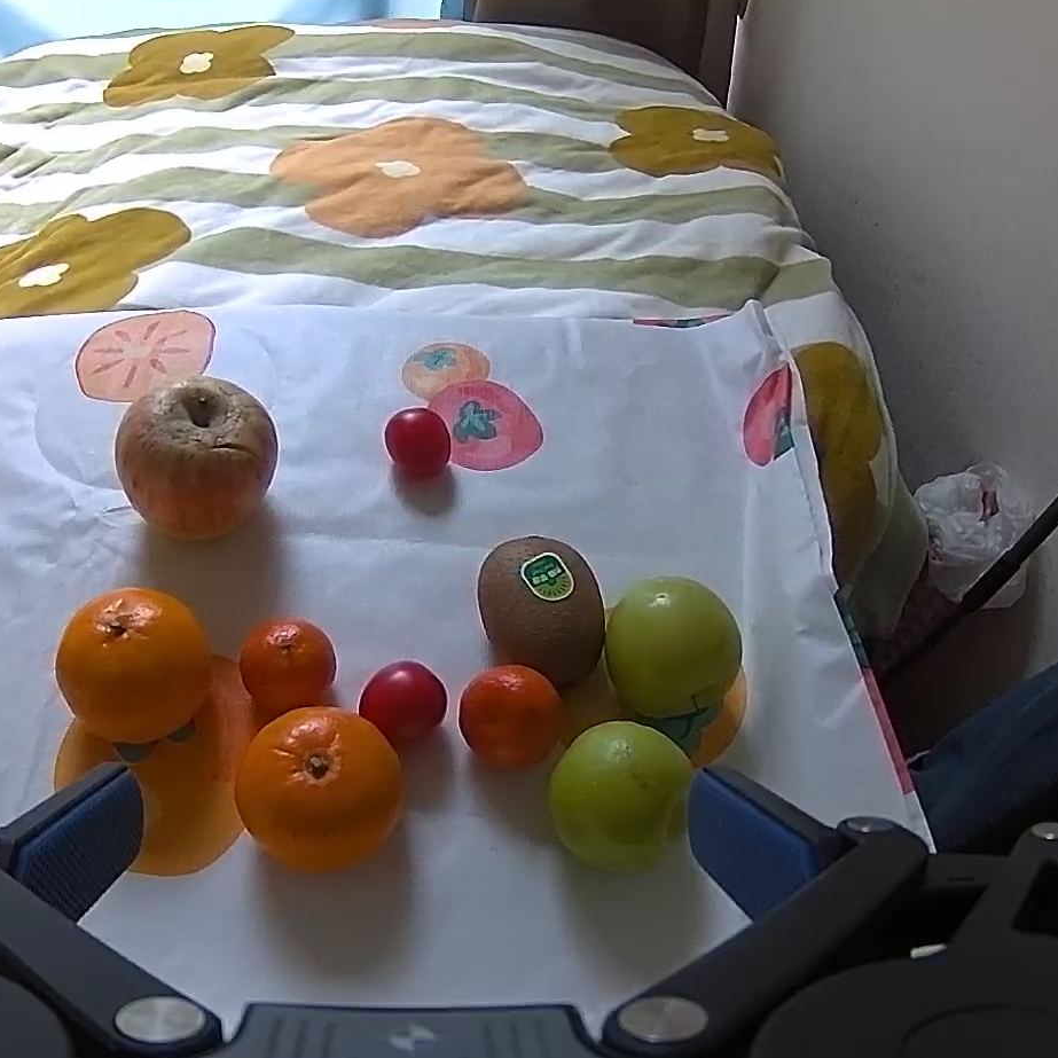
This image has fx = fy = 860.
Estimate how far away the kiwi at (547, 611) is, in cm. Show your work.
Real size ≈ 4.9 cm
Opposite edges: (479, 611), (603, 611)
Size in pixels = 603 - 479 = 124 px
Distance = focal length × real size / size in pixels = 860 × 4.9 / 124 = 34.0 cm
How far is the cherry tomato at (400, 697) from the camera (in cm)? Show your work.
Real size ≈ 3.0 cm
Opposite edges: (375, 673), (432, 729)
Size in pixels = √((432 - 375)² + (729 - 673)²) = 80 px
Distance = focal length × real size / size in pixels = 860 × 3.0 / 80 = 32.2 cm
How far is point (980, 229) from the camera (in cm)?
73.5
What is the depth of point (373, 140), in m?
0.947
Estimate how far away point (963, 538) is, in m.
0.735
